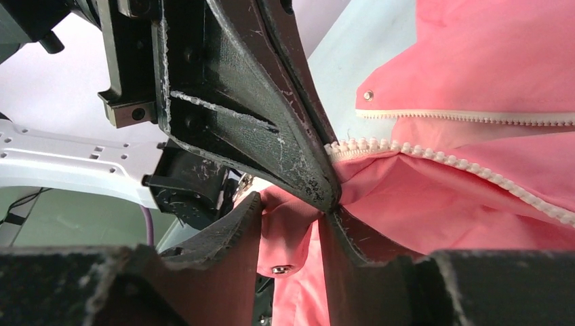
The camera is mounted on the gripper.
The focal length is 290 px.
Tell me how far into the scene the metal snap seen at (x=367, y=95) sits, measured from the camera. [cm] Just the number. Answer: 28.0
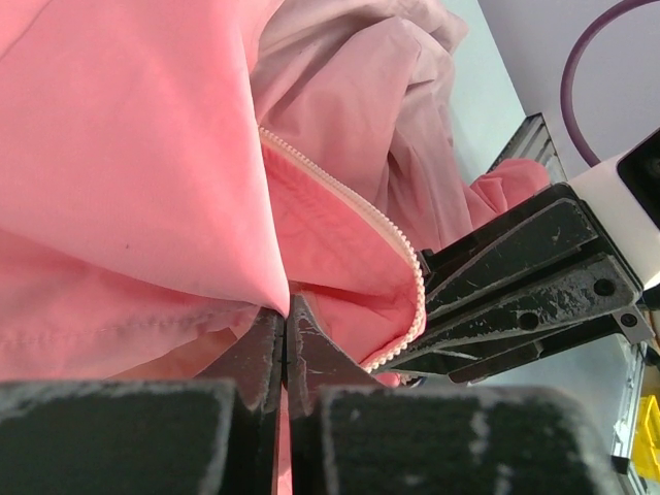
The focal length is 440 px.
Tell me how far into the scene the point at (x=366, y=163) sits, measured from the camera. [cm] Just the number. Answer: 35.1
